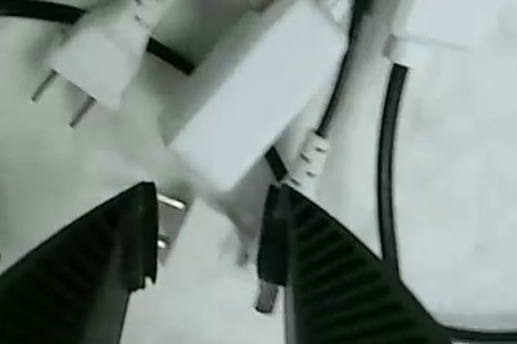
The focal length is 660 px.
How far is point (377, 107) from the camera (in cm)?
18.7
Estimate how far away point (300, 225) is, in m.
0.122
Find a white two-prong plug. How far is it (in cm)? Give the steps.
Location: (98, 57)
Edge pixels: (77, 25), (140, 59)
Apparent size = sqrt((140 - 77)^2 + (59 - 25)^2) = 72 px
Physical size: about 1.8 cm
Distance = focal length * physical size / apparent size = 660 * 1.8 / 72 = 16.5 cm
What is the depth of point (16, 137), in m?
0.197
